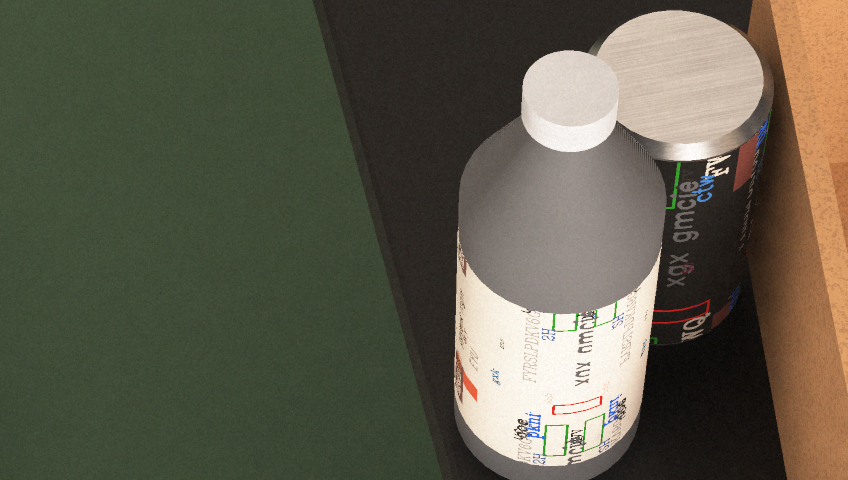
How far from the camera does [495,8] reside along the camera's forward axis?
1.135 metres

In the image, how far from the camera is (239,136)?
187.4 cm

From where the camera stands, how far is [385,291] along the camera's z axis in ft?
5.916

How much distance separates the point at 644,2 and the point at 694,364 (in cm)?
17.3

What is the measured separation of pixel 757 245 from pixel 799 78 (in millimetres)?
97

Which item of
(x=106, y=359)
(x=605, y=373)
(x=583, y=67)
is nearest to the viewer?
(x=583, y=67)

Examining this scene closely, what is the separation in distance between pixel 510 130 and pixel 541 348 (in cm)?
7.9

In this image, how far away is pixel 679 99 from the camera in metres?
0.954

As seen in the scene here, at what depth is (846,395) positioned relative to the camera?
2.928 feet

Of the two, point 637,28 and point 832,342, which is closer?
point 832,342

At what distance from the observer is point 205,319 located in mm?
1790

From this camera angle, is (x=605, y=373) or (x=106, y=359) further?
(x=106, y=359)

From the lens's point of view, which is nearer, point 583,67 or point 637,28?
point 583,67

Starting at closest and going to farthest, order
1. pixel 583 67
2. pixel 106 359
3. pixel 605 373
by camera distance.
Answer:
pixel 583 67 → pixel 605 373 → pixel 106 359

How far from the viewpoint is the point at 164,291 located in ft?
5.913

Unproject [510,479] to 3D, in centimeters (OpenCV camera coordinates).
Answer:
(3.1, 8.6, 100.9)

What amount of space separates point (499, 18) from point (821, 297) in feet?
0.838

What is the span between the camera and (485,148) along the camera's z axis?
918mm

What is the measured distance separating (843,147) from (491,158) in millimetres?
222

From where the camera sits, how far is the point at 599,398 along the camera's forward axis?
96.5 centimetres

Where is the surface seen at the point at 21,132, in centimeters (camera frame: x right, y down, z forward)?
(-26.8, -7.2, 187.5)

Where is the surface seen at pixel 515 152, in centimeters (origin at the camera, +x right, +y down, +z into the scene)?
(2.9, -2.8, 89.3)

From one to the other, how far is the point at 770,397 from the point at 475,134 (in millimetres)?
161
